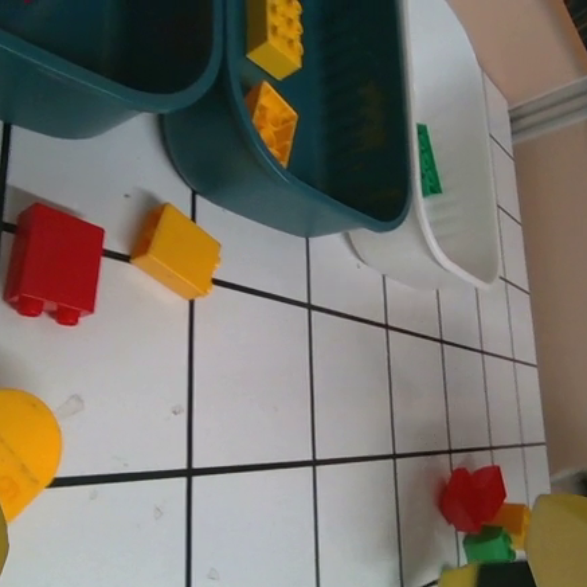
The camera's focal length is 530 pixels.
Treating the image as a 2D array with row 0 at the bottom, is the yellow lego @ x=175, y=251 in a higher-numbered row than the yellow brick @ x=274, y=117?
1: yes
2: no

2: no

To pass between the yellow lego @ x=175, y=251 and the yellow brick @ x=274, y=117 without going around either, which side of the yellow lego @ x=175, y=251 should the fingers skim past, left or right?
1: left
2: right

2: right

If the red lego @ x=53, y=274 were put where the yellow brick @ x=274, y=117 is and the yellow brick @ x=274, y=117 where the red lego @ x=53, y=274 is, would the yellow brick @ x=274, y=117 be moving away from the camera?
1: no
2: yes

1: no

A speaker who always confuses left and right asks for 'the right one' of the yellow lego @ x=175, y=251 and the yellow brick @ x=274, y=117 in this picture. Which do they actually want, the yellow lego @ x=175, y=251 or the yellow brick @ x=274, y=117?
1: the yellow brick
2: the yellow lego

2: the yellow lego

Trimming the image from the top edge downward, which of the yellow brick @ x=274, y=117 or the yellow lego @ x=175, y=251 stays visible longer?
1: the yellow lego
2: the yellow brick

1: the yellow lego

If you set aside whichever of the yellow brick @ x=274, y=117 and the red lego @ x=53, y=274 is farther from the camera, is the red lego @ x=53, y=274 what remains?
1: no
2: yes

2: yes

